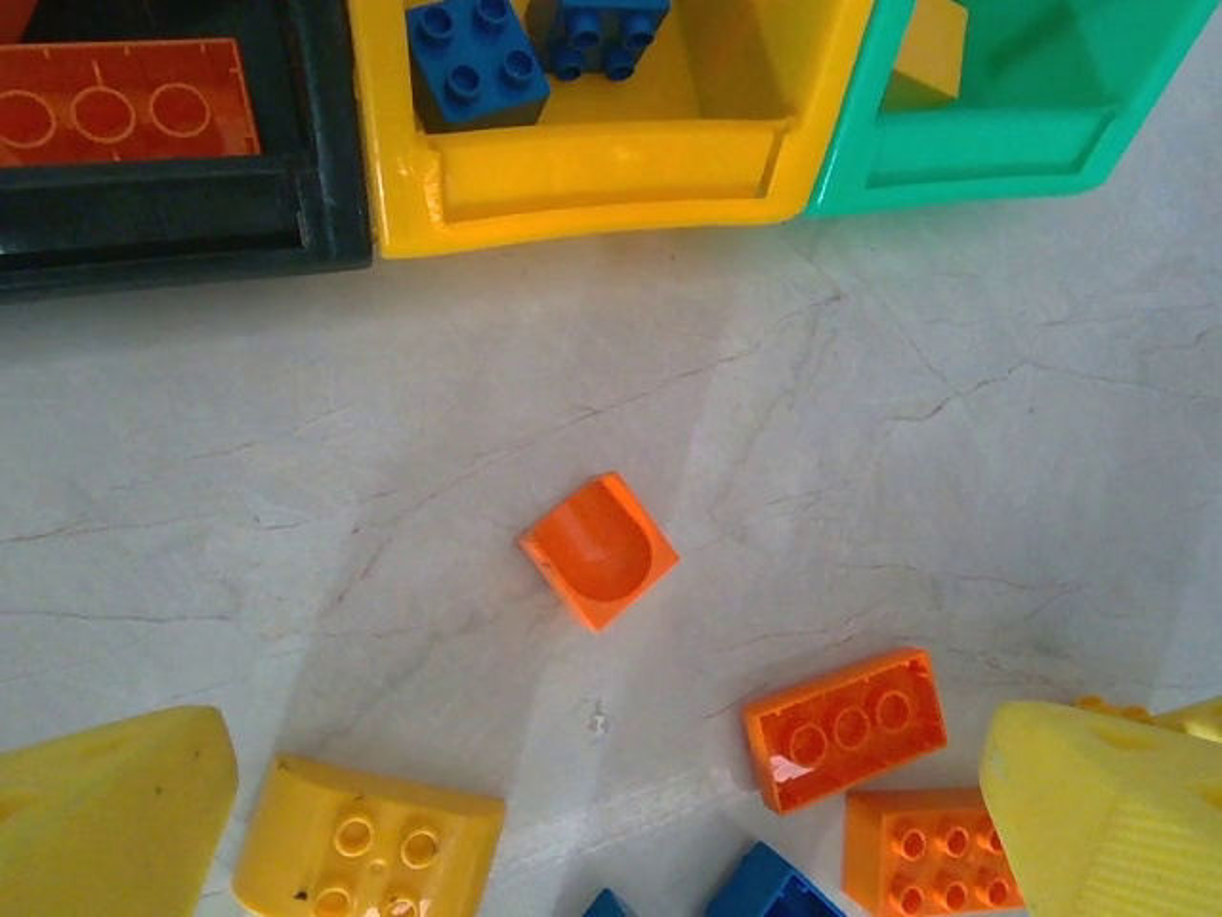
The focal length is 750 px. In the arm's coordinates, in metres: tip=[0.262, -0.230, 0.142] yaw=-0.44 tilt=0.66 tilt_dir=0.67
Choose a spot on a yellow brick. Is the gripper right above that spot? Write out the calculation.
Yellow brick: at (373, 841)
Spot straight below the gripper: (458, 640)
Offset right in the picture ≈ -0.022 m
Offset up in the picture ≈ -0.045 m
Picture right, in the arm's axes = (cos(yaw), sin(yaw)) = (cos(-0.44), sin(-0.44)) = (0.905, -0.426)
Picture up, in the arm's axes = (-sin(yaw), cos(yaw)) = (0.426, 0.905)
Move = offset right * picture right + offset up * picture up = -0.022 * (0.905, -0.426) + (-0.045) * (0.426, 0.905) = (-0.039, -0.031) m
Goal = tip + move = (0.262, -0.230) + (-0.039, -0.031) = (0.223, -0.261) m
Length of the move = sqrt((-0.039)^2 + (-0.031)^2) = 0.050 m
Lined up (within 0.02 m)? 0.050 >= 0.02, so no
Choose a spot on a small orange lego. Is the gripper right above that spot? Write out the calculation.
Small orange lego: at (600, 551)
Spot straight below the gripper: (458, 640)
Offset right in the picture ≈ 0.036 m
Offset up in the picture ≈ 0.024 m
Picture right, in the arm's axes = (cos(yaw), sin(yaw)) = (cos(-0.44), sin(-0.44)) = (0.905, -0.426)
Picture up, in the arm's axes = (-sin(yaw), cos(yaw)) = (0.426, 0.905)
Move = offset right * picture right + offset up * picture up = 0.036 * (0.905, -0.426) + 0.024 * (0.426, 0.905) = (0.043, 0.006) m
Goal = tip + move = (0.262, -0.230) + (0.043, 0.006) = (0.305, -0.224) m
Length of the move = sqrt(0.043^2 + 0.006^2) = 0.043 m
Lined up (within 0.02 m)? 0.043 >= 0.02, so no
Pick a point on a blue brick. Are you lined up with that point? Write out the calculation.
Blue brick: at (764, 889)
Spot straight below the gripper: (458, 640)
Offset right in the picture ≈ 0.085 m
Offset up in the picture ≈ -0.072 m
Picture right, in the arm's axes = (cos(yaw), sin(yaw)) = (cos(-0.44), sin(-0.44)) = (0.905, -0.426)
Picture up, in the arm's axes = (-sin(yaw), cos(yaw)) = (0.426, 0.905)
Move = offset right * picture right + offset up * picture up = 0.085 * (0.905, -0.426) + (-0.072) * (0.426, 0.905) = (0.046, -0.101) m
Goal = tip + move = (0.262, -0.230) + (0.046, -0.101) = (0.308, -0.331) m
Length of the move = sqrt(0.046^2 + (-0.101)^2) = 0.111 m
Lined up (within 0.02 m)? 0.111 >= 0.02, so no
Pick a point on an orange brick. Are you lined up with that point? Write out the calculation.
Orange brick: at (846, 726)
Spot straight below the gripper: (458, 640)
Offset right in the picture ≈ 0.120 m
Offset up in the picture ≈ -0.031 m
Picture right, in the arm's axes = (cos(yaw), sin(yaw)) = (cos(-0.44), sin(-0.44)) = (0.905, -0.426)
Picture up, in the arm's axes = (-sin(yaw), cos(yaw)) = (0.426, 0.905)
Move = offset right * picture right + offset up * picture up = 0.120 * (0.905, -0.426) + (-0.031) * (0.426, 0.905) = (0.095, -0.079) m
Goal = tip + move = (0.262, -0.230) + (0.095, -0.079) = (0.357, -0.309) m
Length of the move = sqrt(0.095^2 + (-0.079)^2) = 0.124 m
Lined up (within 0.02 m)? 0.124 >= 0.02, so no
